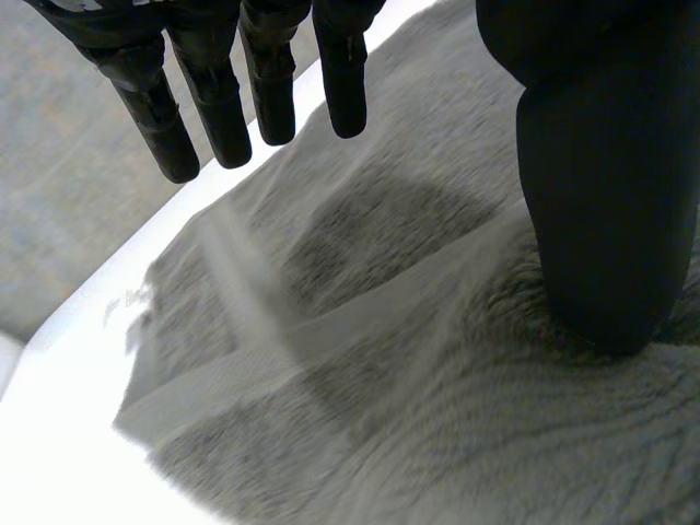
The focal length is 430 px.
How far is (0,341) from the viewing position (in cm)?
52.3

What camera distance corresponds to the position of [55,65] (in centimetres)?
48.5

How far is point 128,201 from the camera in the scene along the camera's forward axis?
1.849 ft

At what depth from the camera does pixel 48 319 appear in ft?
1.826

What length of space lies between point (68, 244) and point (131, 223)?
8.0cm

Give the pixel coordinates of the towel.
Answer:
[383, 384]

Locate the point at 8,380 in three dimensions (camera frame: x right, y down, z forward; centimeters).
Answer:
(-38.2, 12.7, 47.4)

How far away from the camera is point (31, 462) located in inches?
11.85

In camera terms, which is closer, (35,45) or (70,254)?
(35,45)

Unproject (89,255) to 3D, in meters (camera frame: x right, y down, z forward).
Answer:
(-0.348, -0.014, 0.566)

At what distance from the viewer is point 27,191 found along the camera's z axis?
51.4cm

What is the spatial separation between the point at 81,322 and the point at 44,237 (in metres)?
0.155

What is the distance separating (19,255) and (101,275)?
0.331 ft

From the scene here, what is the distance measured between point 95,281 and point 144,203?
0.118m

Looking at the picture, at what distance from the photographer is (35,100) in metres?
0.488

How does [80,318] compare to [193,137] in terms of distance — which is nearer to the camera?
[80,318]

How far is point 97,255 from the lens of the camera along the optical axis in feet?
1.869
